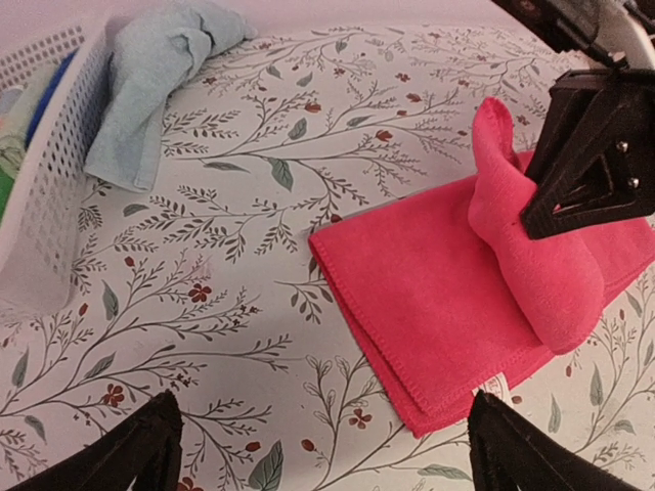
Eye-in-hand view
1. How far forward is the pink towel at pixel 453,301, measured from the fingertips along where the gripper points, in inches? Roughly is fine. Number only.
4
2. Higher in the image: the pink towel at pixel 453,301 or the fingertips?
the pink towel at pixel 453,301
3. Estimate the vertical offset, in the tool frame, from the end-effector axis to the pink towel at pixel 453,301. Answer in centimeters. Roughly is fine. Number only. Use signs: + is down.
+4
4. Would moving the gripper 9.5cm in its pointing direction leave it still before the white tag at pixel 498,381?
no
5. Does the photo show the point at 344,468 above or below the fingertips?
below
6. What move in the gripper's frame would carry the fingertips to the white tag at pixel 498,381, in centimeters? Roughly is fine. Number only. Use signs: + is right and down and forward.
+11, +7, +7
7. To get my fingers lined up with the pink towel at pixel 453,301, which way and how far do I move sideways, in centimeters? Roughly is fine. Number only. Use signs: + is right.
+8
